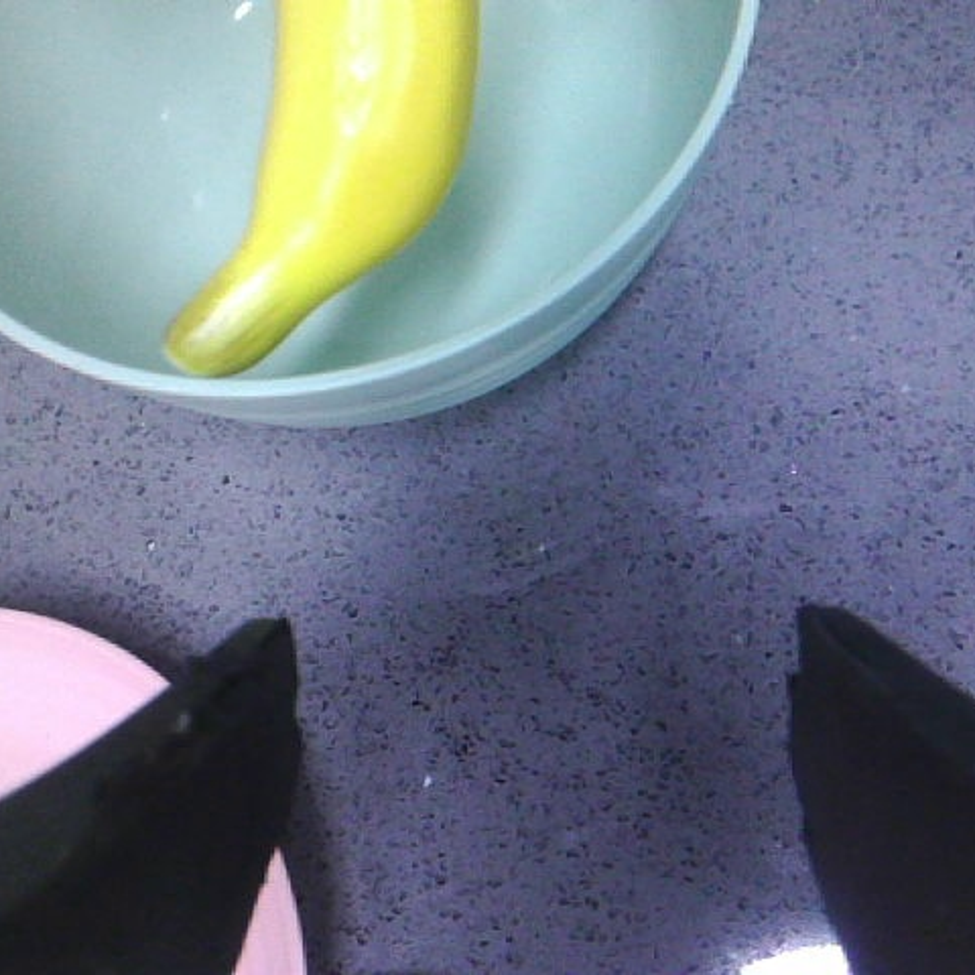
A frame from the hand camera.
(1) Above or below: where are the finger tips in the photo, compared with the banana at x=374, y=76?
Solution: below
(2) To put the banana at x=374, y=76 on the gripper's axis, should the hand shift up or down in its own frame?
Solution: up
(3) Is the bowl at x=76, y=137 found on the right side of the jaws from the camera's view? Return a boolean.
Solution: false
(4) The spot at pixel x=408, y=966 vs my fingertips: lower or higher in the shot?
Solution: lower
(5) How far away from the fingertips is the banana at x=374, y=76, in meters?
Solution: about 0.144 m
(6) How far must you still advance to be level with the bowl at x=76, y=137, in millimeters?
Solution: about 173 mm
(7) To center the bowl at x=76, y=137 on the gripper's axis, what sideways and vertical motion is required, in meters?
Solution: left by 0.114 m / up by 0.056 m
